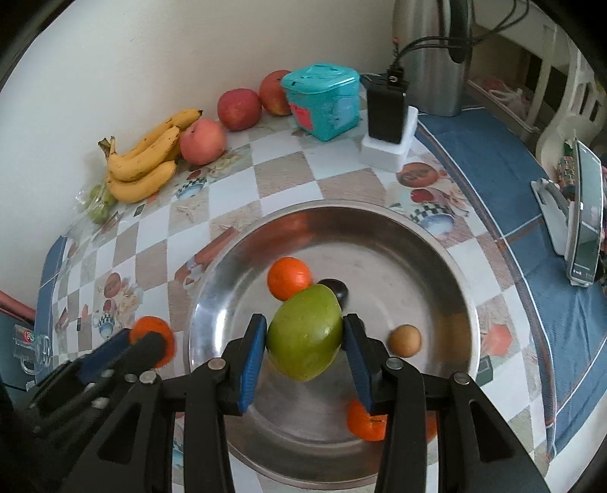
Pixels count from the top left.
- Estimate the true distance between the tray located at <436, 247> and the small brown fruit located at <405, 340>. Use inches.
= 2.9
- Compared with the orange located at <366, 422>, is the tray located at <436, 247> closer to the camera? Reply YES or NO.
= NO.
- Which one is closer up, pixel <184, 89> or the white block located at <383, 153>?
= white block located at <383, 153>
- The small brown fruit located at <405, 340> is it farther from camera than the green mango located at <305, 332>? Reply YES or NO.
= YES.
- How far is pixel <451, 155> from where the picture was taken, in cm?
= 22.8
